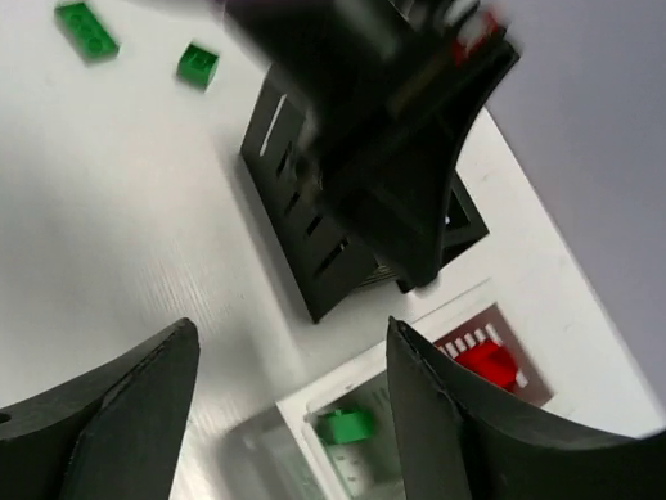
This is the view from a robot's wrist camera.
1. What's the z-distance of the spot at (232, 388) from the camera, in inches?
Maybe 15.4 inches.
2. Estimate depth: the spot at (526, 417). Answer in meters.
The depth is 0.080 meters.
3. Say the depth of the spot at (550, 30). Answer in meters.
About 0.576 meters.
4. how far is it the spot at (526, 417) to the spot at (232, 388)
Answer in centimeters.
approx 34.2 centimeters
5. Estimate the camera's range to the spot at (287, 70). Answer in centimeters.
Roughly 20.1 centimeters.
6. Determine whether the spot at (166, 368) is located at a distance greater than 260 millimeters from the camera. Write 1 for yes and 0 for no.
0
